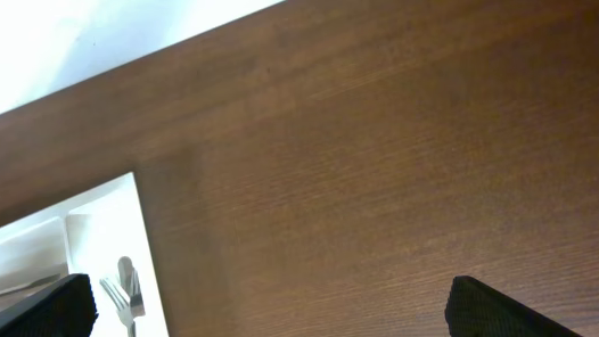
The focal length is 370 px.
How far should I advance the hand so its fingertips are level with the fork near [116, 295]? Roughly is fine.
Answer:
Looks like 234 mm.
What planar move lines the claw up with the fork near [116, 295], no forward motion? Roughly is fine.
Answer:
The move is 168 mm to the left and 236 mm down.
